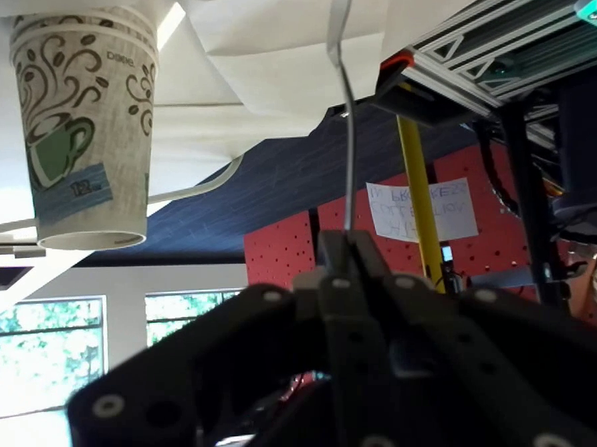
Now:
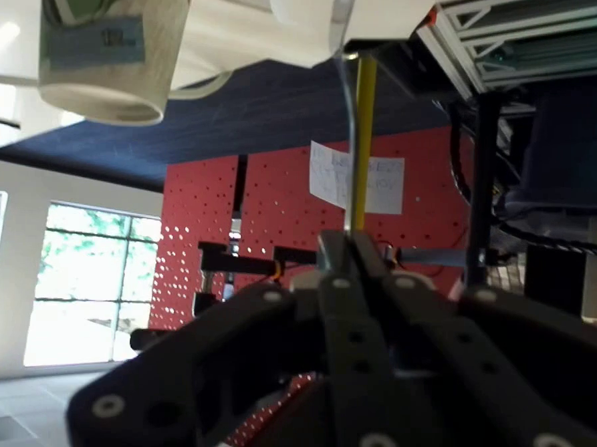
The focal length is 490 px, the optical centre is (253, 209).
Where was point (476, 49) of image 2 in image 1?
[471, 72]
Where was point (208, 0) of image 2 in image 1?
[191, 109]
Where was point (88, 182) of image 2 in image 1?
[175, 268]
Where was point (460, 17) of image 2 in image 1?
[438, 51]
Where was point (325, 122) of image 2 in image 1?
[383, 158]
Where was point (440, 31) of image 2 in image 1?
[425, 67]
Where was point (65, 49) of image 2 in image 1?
[47, 207]
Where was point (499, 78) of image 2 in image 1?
[508, 90]
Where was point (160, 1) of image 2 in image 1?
[116, 146]
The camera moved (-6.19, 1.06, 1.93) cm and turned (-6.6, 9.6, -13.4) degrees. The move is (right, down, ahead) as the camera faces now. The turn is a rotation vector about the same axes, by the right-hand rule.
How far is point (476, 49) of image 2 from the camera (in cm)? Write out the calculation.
In image 1: (471, 72)
Lens distortion: small
Corrected for the turn = (471, 72) rotated by (6.6, -9.6, 13.4) degrees = (415, 64)
Parallax in x = 415 - 476 = -61 px
Pixels from centre = 415 - 253 = 162 px
Depth = (focal length * move right - pixels from centre * move ahead) / parallax = (490 * (-6.19) - 162 * 1.93) / (-61) = (-3033.1 - 312.66) / (-61) = -3345.76 / (-61) = 54.8 cm
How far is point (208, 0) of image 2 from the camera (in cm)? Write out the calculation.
In image 1: (191, 109)
Lens distortion: small
Corrected for the turn = (191, 109) rotated by (6.6, -9.6, 13.4) degrees = (136, 22)
Parallax in x = 136 - 208 = -72 px
Pixels from centre = 136 - 253 = -117 px
Depth = (focal length * move right - pixels from centre * move ahead) / parallax = (490 * (-6.19) - (-117) * 1.93) / (-72) = (-3033.1 - (-225.81)) / (-72) = -2807.29 / (-72) = 39.0 cm
